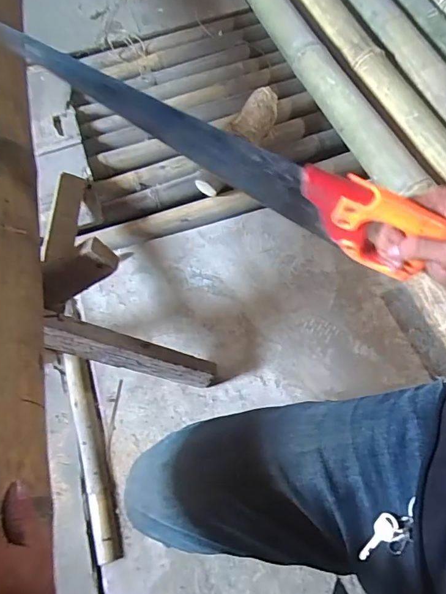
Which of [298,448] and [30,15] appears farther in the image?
[30,15]

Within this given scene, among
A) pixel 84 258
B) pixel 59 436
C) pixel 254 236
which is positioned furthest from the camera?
pixel 254 236

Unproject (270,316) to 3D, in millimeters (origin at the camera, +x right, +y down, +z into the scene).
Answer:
(87, 36, 787)

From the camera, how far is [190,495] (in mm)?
504

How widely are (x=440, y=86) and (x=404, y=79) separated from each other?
0.072 m

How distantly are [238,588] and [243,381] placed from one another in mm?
297

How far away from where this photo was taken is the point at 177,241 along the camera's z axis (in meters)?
0.860

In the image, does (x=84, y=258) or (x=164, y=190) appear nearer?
(x=84, y=258)

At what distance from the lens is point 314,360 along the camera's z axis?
2.482 feet

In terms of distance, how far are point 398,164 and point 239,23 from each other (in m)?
0.664

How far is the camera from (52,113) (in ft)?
3.333

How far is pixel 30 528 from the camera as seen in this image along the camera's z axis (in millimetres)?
351

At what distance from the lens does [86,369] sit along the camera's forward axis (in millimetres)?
759

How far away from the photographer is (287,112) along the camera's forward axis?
3.280ft

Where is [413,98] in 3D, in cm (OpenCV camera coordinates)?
(39.0, -40.8, 88.5)

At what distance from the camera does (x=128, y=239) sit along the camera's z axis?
0.879 meters

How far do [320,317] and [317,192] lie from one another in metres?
0.396

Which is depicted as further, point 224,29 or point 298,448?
point 224,29

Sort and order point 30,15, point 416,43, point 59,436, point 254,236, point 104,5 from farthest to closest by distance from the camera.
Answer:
point 104,5 > point 30,15 > point 416,43 > point 254,236 > point 59,436

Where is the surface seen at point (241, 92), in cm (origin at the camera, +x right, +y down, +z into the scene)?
(4.5, -50.0, 105.2)

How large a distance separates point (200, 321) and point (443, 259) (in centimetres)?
47.2

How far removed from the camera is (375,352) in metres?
0.755

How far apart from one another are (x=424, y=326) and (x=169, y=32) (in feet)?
3.227
